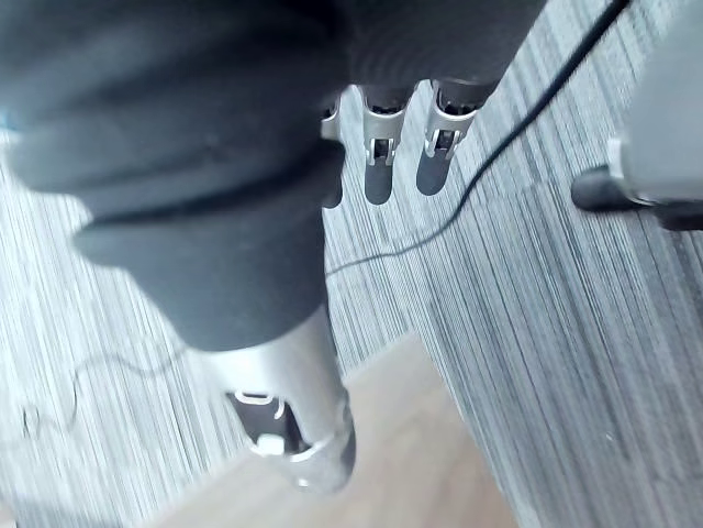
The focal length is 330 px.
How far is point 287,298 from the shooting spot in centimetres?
6.1

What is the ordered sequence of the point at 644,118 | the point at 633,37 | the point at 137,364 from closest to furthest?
the point at 644,118
the point at 633,37
the point at 137,364

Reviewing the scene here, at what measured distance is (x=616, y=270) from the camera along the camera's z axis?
480 millimetres

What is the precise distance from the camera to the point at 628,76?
17.84 inches

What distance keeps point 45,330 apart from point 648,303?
82.21 inches

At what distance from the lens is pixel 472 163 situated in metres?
0.563

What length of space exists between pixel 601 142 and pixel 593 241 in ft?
0.470

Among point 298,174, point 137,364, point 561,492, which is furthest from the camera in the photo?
point 137,364

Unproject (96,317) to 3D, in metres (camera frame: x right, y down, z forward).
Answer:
(-0.919, 0.150, 1.257)

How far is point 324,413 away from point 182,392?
1116 millimetres

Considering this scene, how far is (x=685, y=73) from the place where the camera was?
13.5cm

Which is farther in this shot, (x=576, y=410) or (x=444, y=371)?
(x=444, y=371)

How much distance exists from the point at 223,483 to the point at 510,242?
0.519 meters

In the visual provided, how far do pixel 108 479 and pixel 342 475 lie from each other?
1773 millimetres

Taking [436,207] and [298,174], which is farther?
[436,207]

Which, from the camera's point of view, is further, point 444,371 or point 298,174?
point 444,371

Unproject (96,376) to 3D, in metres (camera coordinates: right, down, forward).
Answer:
(-0.957, 0.390, 1.309)

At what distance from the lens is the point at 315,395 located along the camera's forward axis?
0.066 m

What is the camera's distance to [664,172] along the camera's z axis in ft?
0.527

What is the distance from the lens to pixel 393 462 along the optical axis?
407mm

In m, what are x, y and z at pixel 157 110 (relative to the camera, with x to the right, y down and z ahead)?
(-0.024, -0.022, 0.044)

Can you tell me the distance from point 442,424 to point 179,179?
0.569 meters

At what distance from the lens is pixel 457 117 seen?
11.9cm
